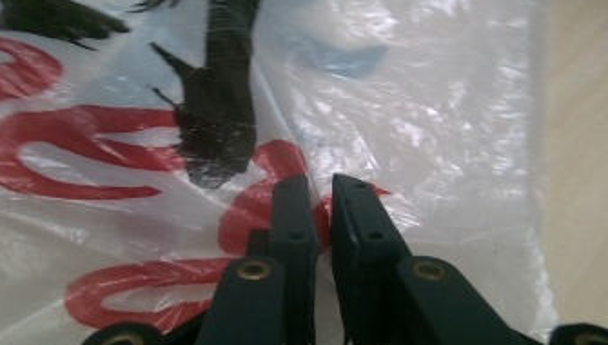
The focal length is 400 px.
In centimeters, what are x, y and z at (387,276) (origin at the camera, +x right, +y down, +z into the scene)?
(1.6, 2.0, 7.7)

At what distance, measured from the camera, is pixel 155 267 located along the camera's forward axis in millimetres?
101

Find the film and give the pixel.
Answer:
[396, 84]

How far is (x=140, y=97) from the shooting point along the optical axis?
0.431ft

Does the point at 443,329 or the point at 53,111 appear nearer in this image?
the point at 443,329

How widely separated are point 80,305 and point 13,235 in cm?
2.7

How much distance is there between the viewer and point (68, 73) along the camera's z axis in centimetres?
13.1

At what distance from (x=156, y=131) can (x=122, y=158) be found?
0.01m

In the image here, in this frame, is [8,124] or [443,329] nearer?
[443,329]

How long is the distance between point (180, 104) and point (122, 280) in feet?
0.20

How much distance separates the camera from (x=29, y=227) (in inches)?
3.87

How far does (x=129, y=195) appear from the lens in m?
0.11

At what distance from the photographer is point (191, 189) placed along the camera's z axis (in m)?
0.12

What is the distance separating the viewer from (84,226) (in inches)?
4.03

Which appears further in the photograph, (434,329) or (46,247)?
(46,247)

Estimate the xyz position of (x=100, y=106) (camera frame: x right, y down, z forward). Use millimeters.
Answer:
(-67, -22, 126)

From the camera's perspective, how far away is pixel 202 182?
0.382ft

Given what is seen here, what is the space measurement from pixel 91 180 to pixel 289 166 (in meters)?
0.06
